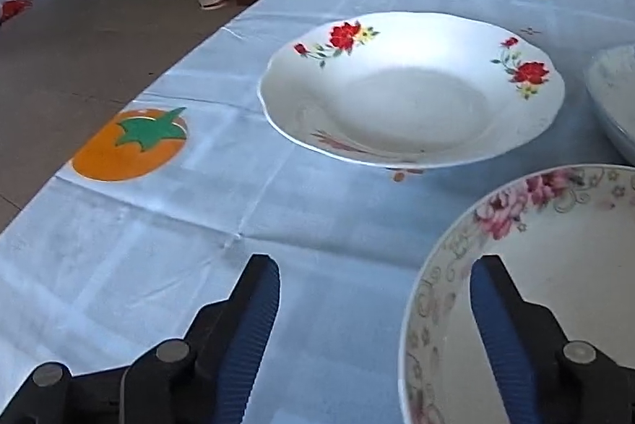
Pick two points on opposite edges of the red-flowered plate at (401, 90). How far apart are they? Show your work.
True size ≈ 17.2 cm
Opposite edges: (258, 90), (564, 90)
Apparent size = 564 - 258 = 306 px
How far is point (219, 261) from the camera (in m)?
0.187
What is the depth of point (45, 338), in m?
0.147
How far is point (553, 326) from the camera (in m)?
0.083
